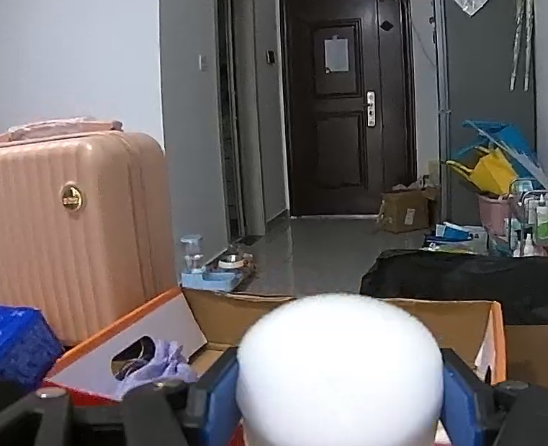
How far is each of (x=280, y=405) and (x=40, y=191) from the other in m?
0.489

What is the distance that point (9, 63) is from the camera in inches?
117.64

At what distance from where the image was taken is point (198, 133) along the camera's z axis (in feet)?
10.669

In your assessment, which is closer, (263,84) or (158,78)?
(158,78)

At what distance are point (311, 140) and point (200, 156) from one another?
175.8 centimetres

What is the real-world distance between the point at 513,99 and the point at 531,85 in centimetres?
13.8

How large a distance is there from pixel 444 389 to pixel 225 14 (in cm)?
399.1

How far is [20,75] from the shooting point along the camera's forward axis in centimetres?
298.0

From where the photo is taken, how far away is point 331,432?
0.346 feet

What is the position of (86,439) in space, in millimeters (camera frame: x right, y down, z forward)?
(-36, 40, 91)

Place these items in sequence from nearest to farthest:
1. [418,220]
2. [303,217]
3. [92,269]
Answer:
[92,269], [418,220], [303,217]

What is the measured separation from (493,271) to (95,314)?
0.900m

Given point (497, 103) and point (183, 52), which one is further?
point (183, 52)

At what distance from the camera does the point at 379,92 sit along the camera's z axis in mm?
4589

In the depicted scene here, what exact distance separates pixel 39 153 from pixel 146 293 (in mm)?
190

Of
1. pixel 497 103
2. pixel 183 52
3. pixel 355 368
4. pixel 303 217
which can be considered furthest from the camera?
pixel 303 217

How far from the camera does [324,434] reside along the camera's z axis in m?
0.106

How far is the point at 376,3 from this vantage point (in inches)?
173.56

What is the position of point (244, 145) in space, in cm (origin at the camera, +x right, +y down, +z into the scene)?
(-22.9, -58.9, 405.7)

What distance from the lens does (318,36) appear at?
4.627 metres

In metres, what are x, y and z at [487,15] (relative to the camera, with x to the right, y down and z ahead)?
(1.143, -1.156, 2.628)

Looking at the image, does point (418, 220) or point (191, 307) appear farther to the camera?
point (418, 220)

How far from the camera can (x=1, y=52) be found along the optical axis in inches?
117.77
